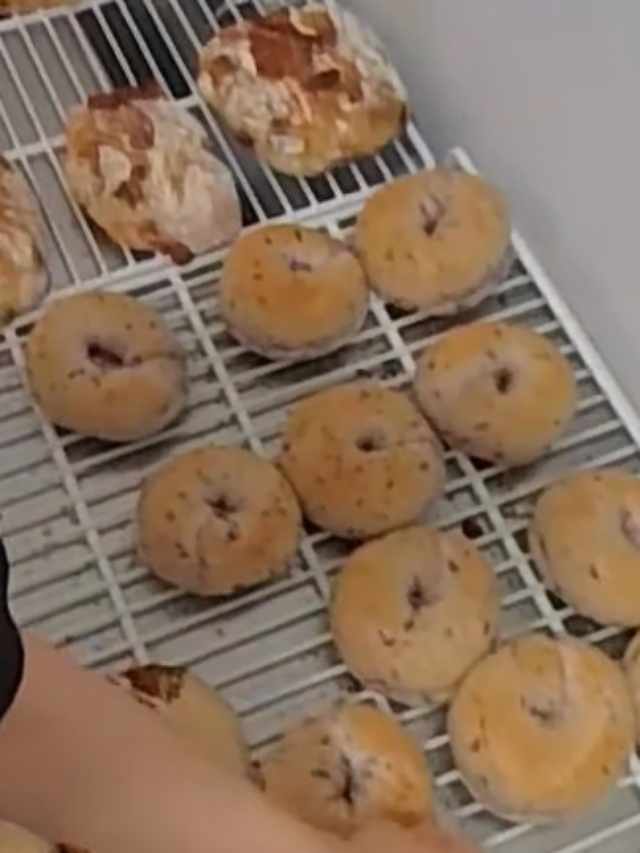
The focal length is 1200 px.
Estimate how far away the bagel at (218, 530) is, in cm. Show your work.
Edge pixels: (135, 520), (302, 520)
Actual size ~ 10.3 cm
Size in the image = 302 - 135 = 167 px
Distance = focal length * actual size / size in the image = 1200 * 10.3 / 167 = 74.0 cm
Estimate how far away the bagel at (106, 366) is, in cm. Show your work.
Edge pixels: (24, 366), (186, 366)
Actual size ~ 10.5 cm
Size in the image = 186 - 24 = 162 px
Distance = focal length * actual size / size in the image = 1200 * 10.5 / 162 = 77.8 cm
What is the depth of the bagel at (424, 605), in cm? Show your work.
Edge pixels: (414, 525), (414, 706)
Actual size ~ 10.9 cm
Size in the image = 706 - 525 = 181 px
Distance = focal length * actual size / size in the image = 1200 * 10.9 / 181 = 72.3 cm
